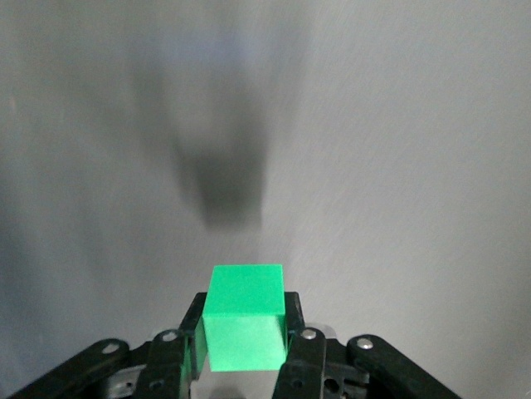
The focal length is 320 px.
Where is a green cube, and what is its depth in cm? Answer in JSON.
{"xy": [244, 312], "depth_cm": 13.3}
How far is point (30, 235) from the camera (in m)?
0.203
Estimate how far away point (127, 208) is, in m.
0.197
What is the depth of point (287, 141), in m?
0.182
